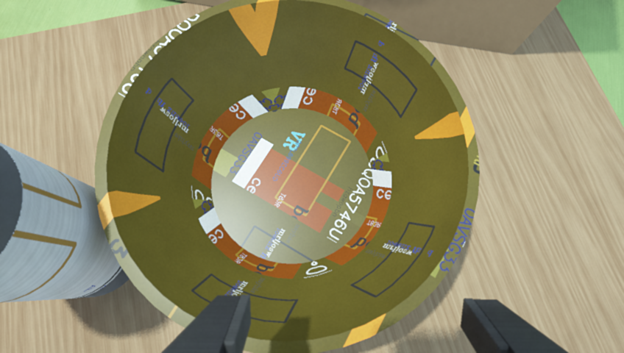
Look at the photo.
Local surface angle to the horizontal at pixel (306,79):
57°
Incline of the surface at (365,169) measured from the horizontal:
0°
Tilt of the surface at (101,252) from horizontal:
90°
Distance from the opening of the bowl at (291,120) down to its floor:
0.047 m
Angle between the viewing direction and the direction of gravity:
17°
